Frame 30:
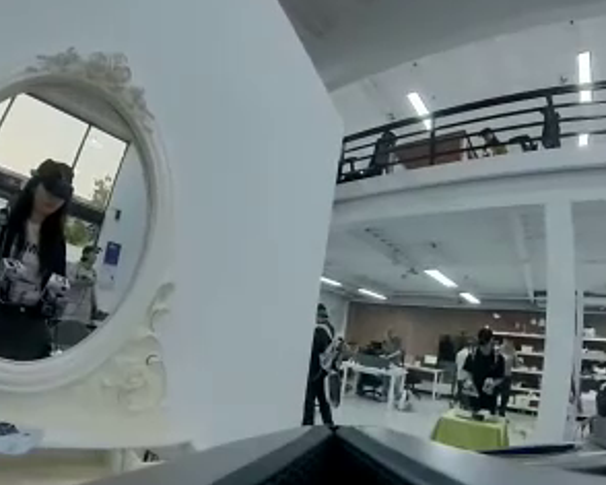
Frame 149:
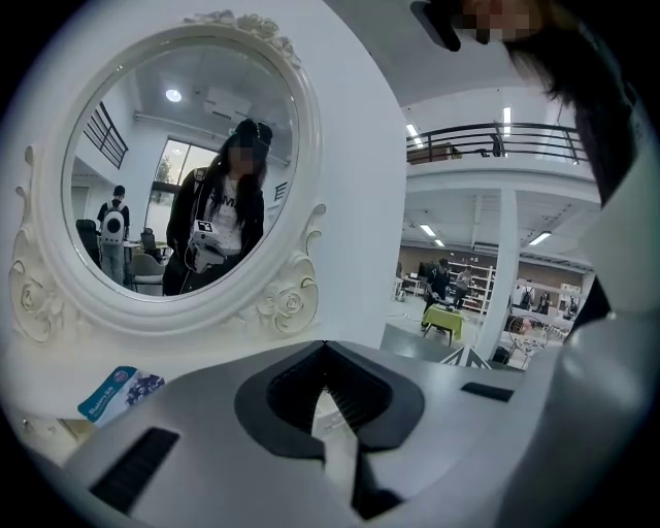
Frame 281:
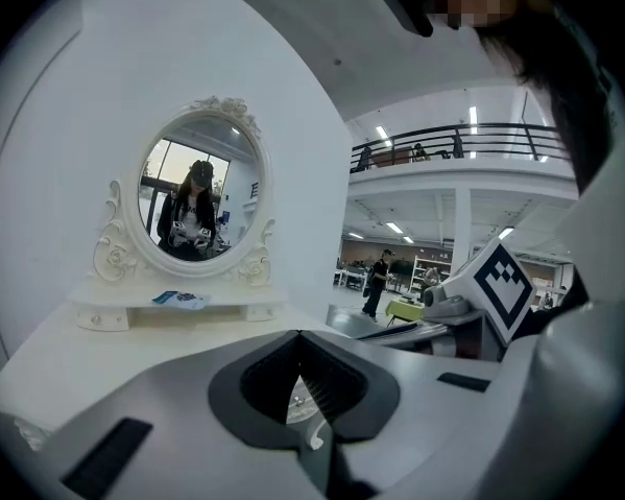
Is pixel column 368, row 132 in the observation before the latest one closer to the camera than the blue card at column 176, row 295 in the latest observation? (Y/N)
N.

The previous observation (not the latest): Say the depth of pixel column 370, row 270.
0.573 meters.

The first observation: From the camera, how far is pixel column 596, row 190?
1.930 meters.

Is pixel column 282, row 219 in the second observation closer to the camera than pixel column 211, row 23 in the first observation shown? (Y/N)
Y.

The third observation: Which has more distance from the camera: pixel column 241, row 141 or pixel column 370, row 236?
Pixel column 370, row 236.

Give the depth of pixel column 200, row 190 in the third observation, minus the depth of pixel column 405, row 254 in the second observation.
-4.676 meters.

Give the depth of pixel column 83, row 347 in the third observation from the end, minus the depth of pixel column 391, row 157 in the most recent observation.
-2.283 meters.

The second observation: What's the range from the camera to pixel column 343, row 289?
0.465 meters.

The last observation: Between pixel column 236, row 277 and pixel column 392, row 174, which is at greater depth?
Pixel column 392, row 174.

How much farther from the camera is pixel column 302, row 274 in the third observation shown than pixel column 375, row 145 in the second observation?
0.371 meters.

